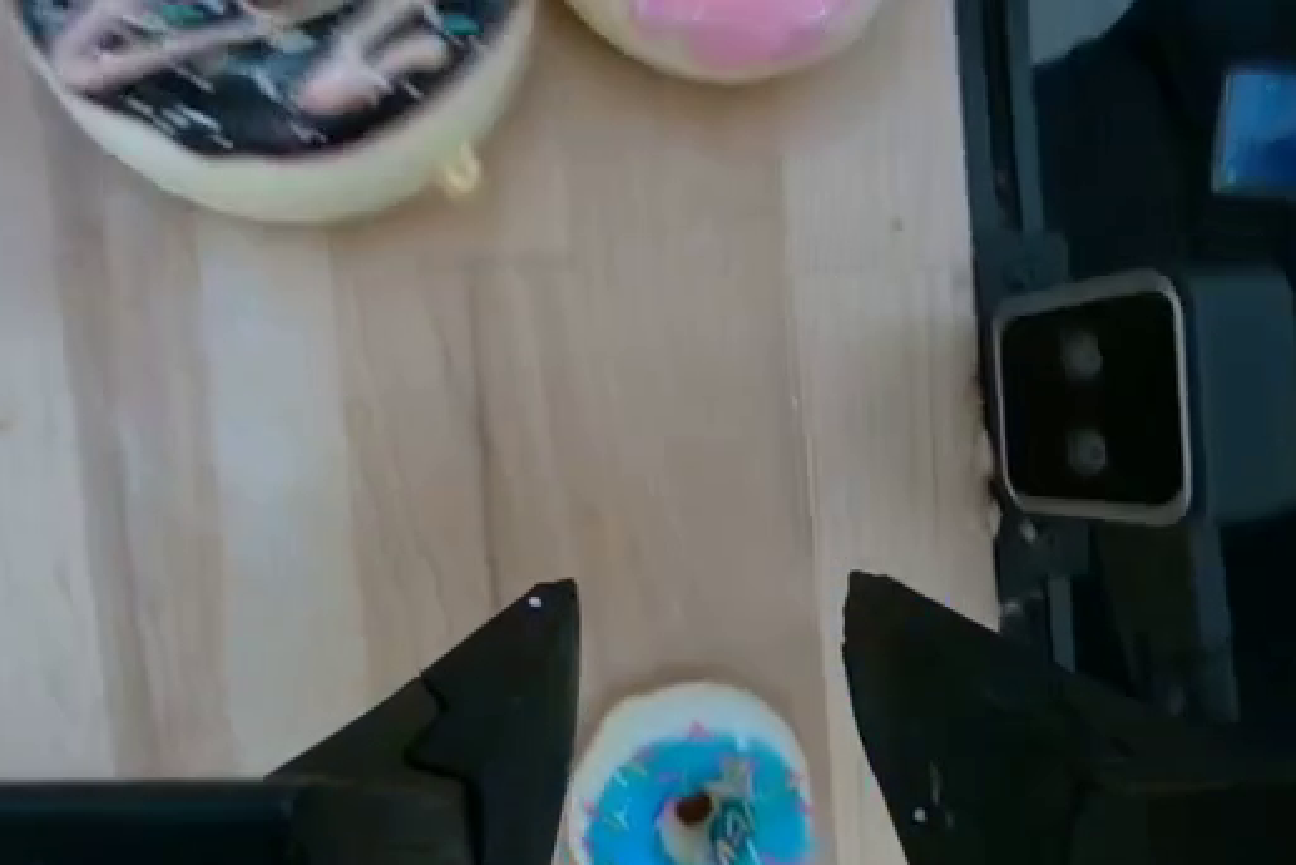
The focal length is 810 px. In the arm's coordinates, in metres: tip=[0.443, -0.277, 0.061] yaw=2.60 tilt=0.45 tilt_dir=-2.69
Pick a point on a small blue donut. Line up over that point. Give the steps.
Small blue donut: at (695, 806)
Spot straight below the gripper: (609, 555)
Offset right in the picture ≈ 0.014 m
Offset up in the picture ≈ -0.046 m
Picture right, in the arm's axes = (cos(yaw), sin(yaw)) = (cos(2.60), sin(2.60)) = (-0.857, 0.516)
Picture up, in the arm's axes = (-sin(yaw), cos(yaw)) = (-0.516, -0.857)
Move = offset right * picture right + offset up * picture up = 0.014 * (-0.857, 0.516) + (-0.046) * (-0.516, -0.857) = (0.012, 0.047) m
Target = tip + move = (0.443, -0.277) + (0.012, 0.047) = (0.455, -0.230) m
Distance to move = sqrt(0.012^2 + 0.047^2) = 0.049 m
Lined up before moving (within 0.02 m)? 0.049 >= 0.02, so no
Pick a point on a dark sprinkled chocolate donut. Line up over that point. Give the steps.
Dark sprinkled chocolate donut: at (274, 86)
Spot straight below the gripper: (609, 555)
Offset right in the picture ≈ -0.059 m
Offset up in the picture ≈ 0.077 m
Picture right, in the arm's axes = (cos(yaw), sin(yaw)) = (cos(2.60), sin(2.60)) = (-0.857, 0.516)
Picture up, in the arm's axes = (-sin(yaw), cos(yaw)) = (-0.516, -0.857)
Move = offset right * picture right + offset up * picture up = -0.059 * (-0.857, 0.516) + 0.077 * (-0.516, -0.857) = (0.011, -0.096) m
Target = tip + move = (0.443, -0.277) + (0.011, -0.096) = (0.454, -0.373) m
Distance to move = sqrt(0.011^2 + (-0.096)^2) = 0.097 m
Lined up before moving (within 0.02 m)? 0.097 >= 0.02, so no
